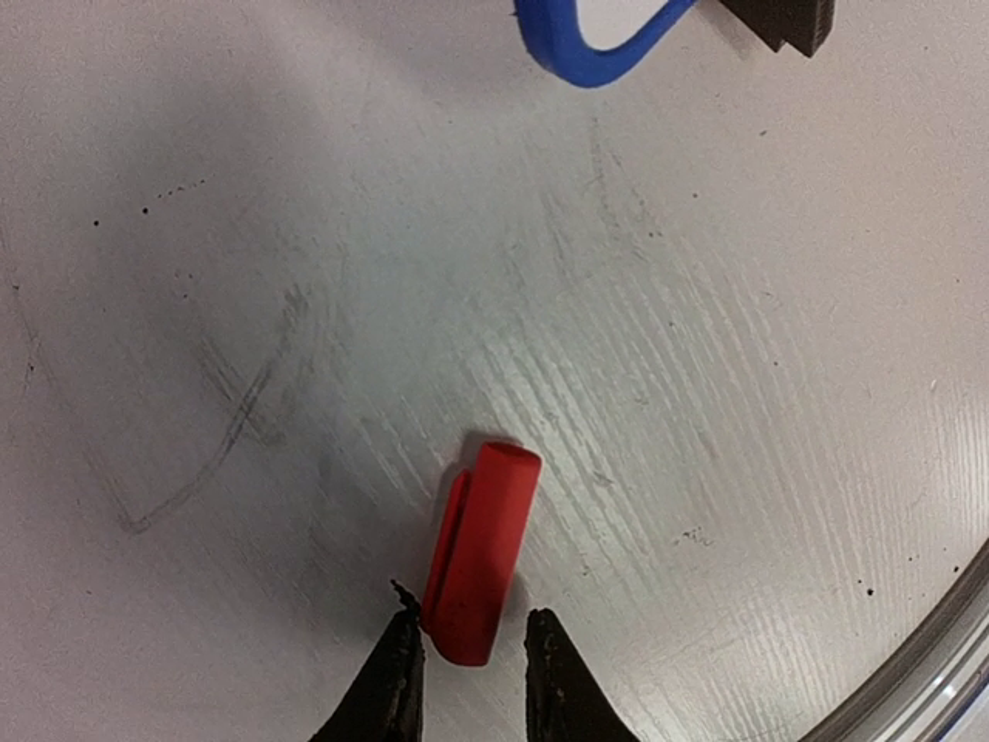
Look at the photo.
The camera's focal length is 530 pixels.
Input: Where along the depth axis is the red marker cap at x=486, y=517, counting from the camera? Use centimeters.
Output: 9.0
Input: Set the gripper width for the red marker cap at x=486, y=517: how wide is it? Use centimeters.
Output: 1.5
